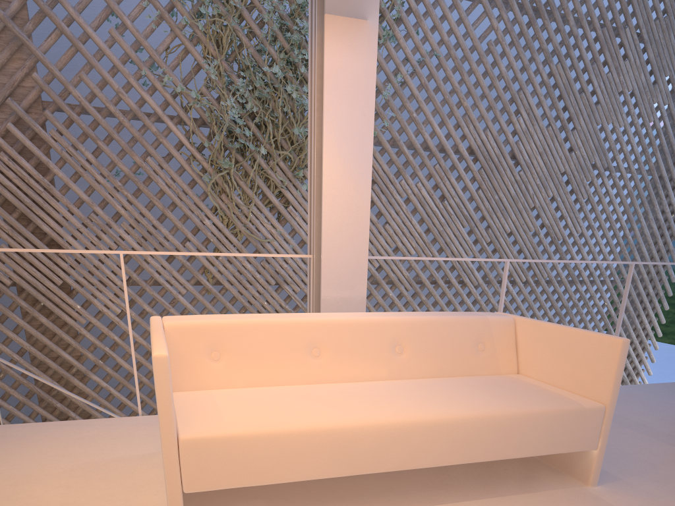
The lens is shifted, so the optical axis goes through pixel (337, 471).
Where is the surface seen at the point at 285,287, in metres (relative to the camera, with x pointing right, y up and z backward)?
(-0.30, 1.08, -3.18)

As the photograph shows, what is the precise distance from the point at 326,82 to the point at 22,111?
1765mm

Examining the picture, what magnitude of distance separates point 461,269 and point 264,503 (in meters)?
3.00

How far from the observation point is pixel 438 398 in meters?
1.19

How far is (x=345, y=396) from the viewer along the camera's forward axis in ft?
3.86

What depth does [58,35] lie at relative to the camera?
242 cm

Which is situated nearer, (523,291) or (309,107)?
(309,107)

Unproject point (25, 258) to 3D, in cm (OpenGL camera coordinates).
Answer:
(-154, 105, -267)

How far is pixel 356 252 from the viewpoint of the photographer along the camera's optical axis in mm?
1651

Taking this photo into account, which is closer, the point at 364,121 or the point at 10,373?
the point at 364,121

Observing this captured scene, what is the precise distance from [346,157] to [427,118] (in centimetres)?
208

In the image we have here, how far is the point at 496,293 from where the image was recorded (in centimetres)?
388

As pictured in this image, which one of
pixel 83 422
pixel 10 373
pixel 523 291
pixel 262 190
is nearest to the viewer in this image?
pixel 83 422

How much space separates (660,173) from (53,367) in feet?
14.7

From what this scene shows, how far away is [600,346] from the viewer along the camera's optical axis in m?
1.22

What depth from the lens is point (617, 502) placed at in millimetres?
1221

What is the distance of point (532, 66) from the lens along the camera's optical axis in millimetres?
4482

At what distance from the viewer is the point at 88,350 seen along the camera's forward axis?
293 centimetres

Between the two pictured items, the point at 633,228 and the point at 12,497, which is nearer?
the point at 12,497

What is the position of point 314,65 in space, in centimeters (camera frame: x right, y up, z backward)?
(-6, 113, -152)

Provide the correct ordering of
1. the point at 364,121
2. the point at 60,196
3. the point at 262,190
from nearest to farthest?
the point at 364,121 → the point at 60,196 → the point at 262,190

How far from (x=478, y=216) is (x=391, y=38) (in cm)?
201

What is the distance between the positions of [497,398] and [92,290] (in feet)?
7.81
